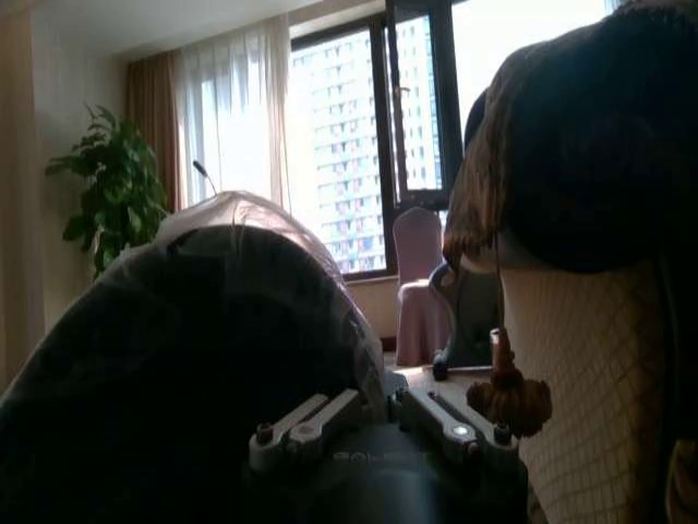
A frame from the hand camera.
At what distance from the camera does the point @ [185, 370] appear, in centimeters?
Approximately 21 cm.

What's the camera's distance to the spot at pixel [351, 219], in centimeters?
Approximately 329 cm.

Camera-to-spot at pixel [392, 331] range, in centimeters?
Approximately 300 cm.

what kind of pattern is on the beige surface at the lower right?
a diamond, criss-cross pattern

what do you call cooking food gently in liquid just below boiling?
simmering

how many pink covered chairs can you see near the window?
one

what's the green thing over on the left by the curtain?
a leafy plant

